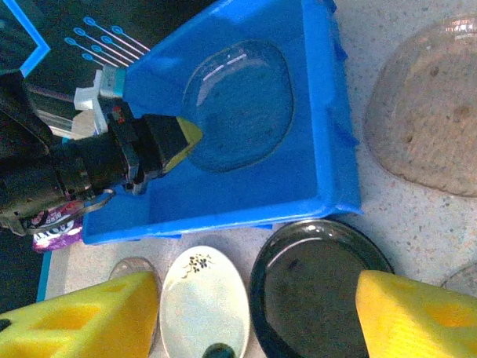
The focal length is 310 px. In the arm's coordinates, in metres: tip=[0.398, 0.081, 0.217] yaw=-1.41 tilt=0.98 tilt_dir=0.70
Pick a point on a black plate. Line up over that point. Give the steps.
Black plate: at (322, 295)
Going straight down, the gripper lands at: (411, 279)
Offset right in the image ≈ -0.078 m
Offset up in the image ≈ -0.014 m
Image right, in the arm's axes = (cos(yaw), sin(yaw)) = (cos(-1.41), sin(-1.41)) = (0.160, -0.987)
Image up, in the arm's axes = (-sin(yaw), cos(yaw)) = (0.987, 0.160)
Move = offset right × image right + offset up × image up = -0.078 × (0.160, -0.987) + (-0.014) × (0.987, 0.160) = (-0.026, 0.075) m
New position = tip + move = (0.398, 0.081) + (-0.026, 0.075) = (0.372, 0.156) m
Length of the move = √((-0.026)² + 0.075²) = 0.079 m
Lined up before moving (within 0.02 m)? 0.079 ≥ 0.02, so no
